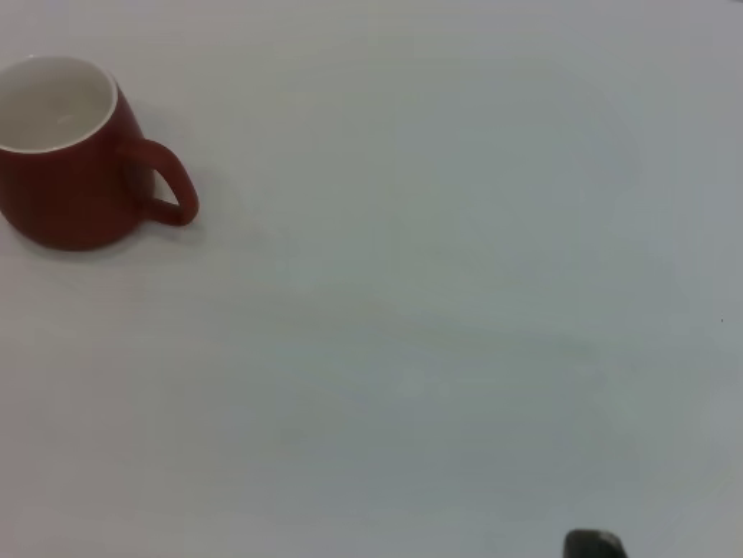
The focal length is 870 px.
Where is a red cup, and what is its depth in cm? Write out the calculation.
Position in the image: (78, 161)
Edge pixels: (99, 68), (99, 246)
Size in the image = 246 - 68 = 178 px
Physical size ~ 10.6 cm
Distance = focal length * physical size / size in the image = 870 * 10.6 / 178 = 51.8 cm
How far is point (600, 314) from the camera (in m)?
0.562
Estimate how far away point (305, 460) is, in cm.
49.5
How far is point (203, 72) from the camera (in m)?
0.641
